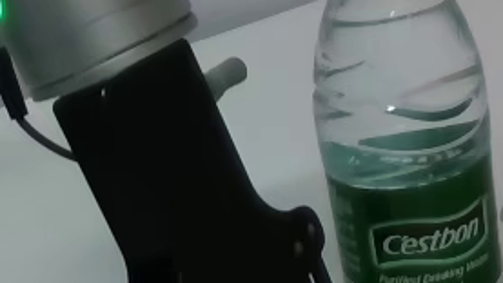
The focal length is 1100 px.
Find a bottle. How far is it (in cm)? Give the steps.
Location: (402, 117)
Opposite edges: (319, 134), (488, 109)
Span in the image = √((488 - 319)² + (134 - 109)²) = 171 px
True span ≈ 5.8 cm
Depth = focal length × true span / span in the image = 1100 × 5.8 / 171 = 37.3 cm
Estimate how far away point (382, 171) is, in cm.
38.5
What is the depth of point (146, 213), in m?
0.330
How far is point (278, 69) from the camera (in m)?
0.739
